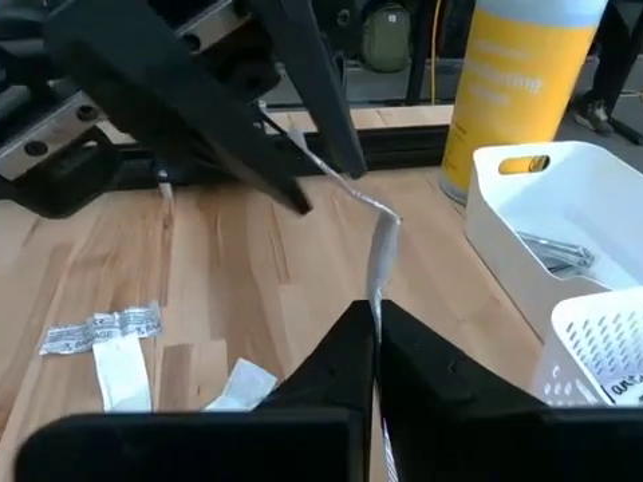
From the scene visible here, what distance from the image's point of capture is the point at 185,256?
1.299ft

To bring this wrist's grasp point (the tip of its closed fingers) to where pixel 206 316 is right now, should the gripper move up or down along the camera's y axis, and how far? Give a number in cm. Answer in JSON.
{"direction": "down", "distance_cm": 4.0}

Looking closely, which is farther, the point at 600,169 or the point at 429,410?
the point at 600,169

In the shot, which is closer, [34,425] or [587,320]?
[587,320]

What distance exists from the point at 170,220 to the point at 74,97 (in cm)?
29.8

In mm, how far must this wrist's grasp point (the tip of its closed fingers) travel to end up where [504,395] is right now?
50

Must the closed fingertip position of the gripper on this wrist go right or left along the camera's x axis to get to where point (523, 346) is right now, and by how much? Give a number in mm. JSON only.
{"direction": "right", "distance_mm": 138}

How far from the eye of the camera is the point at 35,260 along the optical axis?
0.39 m

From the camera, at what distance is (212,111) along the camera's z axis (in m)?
0.11

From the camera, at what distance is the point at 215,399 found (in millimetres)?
285

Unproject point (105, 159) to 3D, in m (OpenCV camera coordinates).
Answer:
(-0.084, -0.031, 0.171)

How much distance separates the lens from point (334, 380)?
0.213ft

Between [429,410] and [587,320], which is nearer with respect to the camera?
[429,410]

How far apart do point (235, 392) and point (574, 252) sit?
0.31 meters

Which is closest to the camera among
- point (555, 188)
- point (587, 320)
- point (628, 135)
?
point (587, 320)

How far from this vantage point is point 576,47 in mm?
357

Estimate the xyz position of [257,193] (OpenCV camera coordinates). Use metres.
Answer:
(-0.069, -0.052, 0.480)

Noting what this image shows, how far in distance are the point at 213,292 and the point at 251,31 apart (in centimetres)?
24.6

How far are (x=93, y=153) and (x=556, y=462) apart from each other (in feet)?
0.58

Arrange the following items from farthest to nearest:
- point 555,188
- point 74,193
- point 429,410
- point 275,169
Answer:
1. point 555,188
2. point 74,193
3. point 275,169
4. point 429,410

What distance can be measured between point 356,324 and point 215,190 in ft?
1.37

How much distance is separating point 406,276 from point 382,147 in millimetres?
206

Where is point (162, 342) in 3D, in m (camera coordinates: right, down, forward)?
(-0.115, 0.074, 0.320)

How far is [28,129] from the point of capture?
14.5cm

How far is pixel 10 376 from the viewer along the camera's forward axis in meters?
0.29

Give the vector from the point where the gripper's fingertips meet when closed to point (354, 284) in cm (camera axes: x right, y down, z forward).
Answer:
(1.4, 1.9, 26.4)

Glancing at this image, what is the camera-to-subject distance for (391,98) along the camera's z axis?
2.96 m
